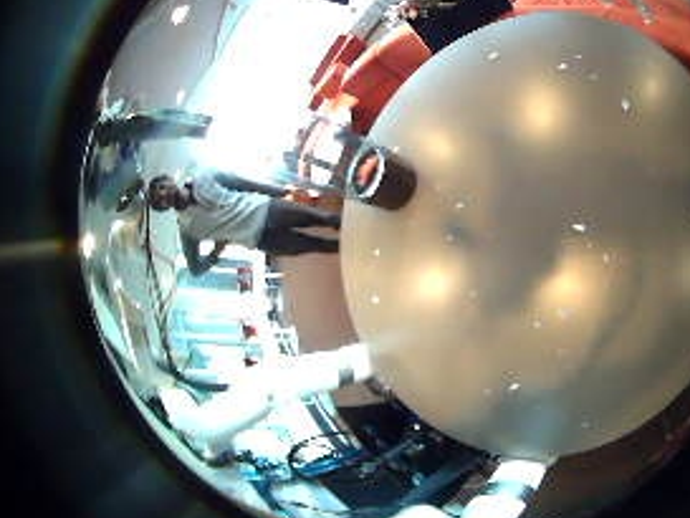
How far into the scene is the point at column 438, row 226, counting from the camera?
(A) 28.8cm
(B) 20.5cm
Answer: (A) 28.8cm
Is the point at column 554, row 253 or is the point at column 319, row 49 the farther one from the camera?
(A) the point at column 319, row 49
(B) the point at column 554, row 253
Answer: (A) the point at column 319, row 49
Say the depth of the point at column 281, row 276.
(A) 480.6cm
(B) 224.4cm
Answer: (A) 480.6cm
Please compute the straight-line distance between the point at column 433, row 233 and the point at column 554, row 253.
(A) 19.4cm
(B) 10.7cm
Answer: (A) 19.4cm
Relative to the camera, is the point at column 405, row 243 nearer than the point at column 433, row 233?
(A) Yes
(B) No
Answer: (B) No
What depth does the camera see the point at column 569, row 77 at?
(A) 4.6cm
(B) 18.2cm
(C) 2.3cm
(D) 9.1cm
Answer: (A) 4.6cm
